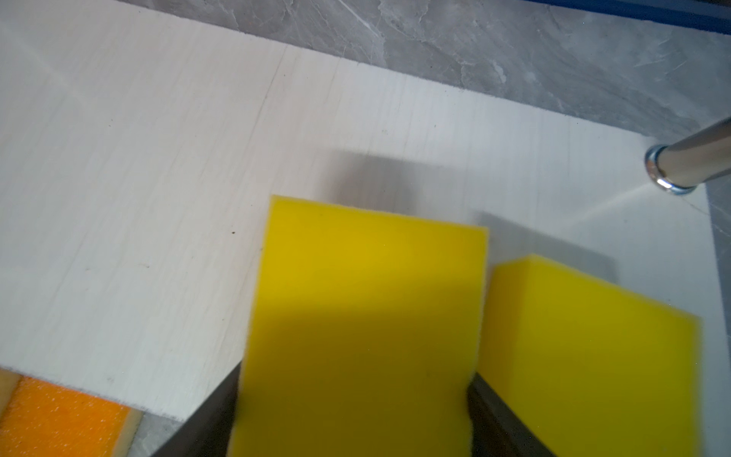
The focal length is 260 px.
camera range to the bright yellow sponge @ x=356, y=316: 7.7 cm
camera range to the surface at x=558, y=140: 15.6 cm
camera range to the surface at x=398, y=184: 14.4 cm
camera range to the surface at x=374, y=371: 7.6 cm
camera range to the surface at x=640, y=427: 9.2 cm
